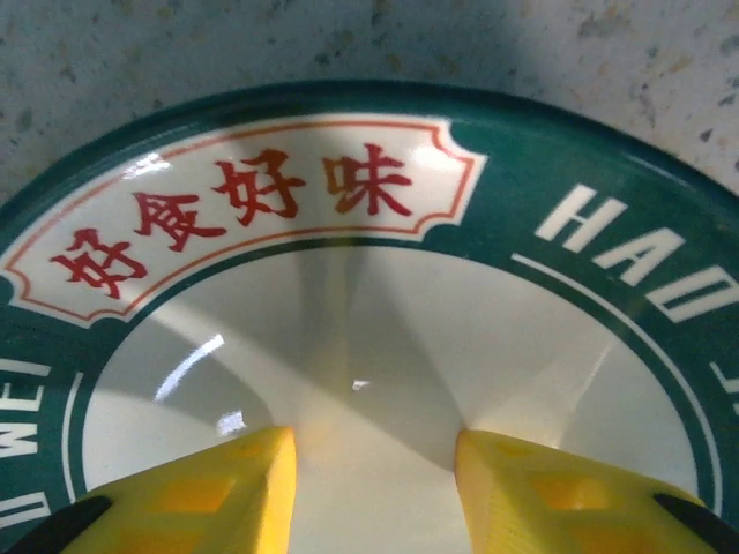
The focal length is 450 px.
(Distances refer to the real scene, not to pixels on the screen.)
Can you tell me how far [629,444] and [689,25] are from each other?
0.075m

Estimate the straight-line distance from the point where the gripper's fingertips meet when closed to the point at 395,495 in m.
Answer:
0.018

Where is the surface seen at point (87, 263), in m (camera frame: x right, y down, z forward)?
(-0.046, -0.003, 0.073)

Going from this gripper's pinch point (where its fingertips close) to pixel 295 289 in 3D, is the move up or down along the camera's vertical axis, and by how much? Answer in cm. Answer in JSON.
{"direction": "up", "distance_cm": 3.3}

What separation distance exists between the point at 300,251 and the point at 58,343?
48 mm

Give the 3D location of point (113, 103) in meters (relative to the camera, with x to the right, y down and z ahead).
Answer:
(-0.044, -0.030, 0.076)

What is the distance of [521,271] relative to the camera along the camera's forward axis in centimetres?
7.5

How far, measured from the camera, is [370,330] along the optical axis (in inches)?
3.31

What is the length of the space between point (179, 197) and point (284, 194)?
0.62 inches

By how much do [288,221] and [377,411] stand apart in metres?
0.045

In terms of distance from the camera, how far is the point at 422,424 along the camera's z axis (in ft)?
0.308

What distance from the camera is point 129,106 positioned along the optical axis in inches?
2.98

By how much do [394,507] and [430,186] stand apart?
0.077m

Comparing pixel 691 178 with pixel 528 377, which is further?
pixel 528 377

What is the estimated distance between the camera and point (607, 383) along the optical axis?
0.085 m

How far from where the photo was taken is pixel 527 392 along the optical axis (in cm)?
8.8

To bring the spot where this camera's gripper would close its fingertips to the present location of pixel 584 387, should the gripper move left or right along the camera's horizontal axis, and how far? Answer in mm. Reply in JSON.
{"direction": "right", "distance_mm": 40}

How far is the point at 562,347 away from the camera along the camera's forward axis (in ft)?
0.272

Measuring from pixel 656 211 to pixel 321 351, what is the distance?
60mm

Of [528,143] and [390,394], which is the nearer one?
[528,143]

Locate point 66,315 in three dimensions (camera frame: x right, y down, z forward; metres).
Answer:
(-0.053, 0.006, 0.078)

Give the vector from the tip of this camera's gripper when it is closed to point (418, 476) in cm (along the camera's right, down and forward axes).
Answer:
(0.9, 0.9, 0.7)

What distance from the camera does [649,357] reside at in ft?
0.264

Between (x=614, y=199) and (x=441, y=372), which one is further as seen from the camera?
(x=441, y=372)

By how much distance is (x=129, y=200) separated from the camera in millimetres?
67
